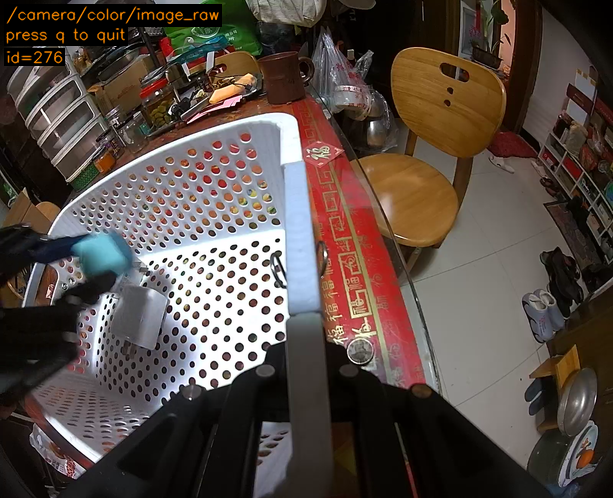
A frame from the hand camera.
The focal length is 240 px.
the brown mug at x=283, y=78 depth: 385 millimeters.
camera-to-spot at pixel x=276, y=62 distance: 351 millimeters.
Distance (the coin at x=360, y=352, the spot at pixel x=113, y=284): 201 millimeters.
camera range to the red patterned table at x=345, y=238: 231 millimeters.
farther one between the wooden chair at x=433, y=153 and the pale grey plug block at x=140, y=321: The wooden chair.
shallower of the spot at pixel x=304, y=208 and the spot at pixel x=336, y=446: The spot at pixel x=304, y=208.
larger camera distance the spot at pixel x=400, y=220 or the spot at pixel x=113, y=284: The spot at pixel x=400, y=220.
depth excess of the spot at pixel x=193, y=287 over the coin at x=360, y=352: 42 millimeters.
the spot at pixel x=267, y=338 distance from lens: 182 millimeters.
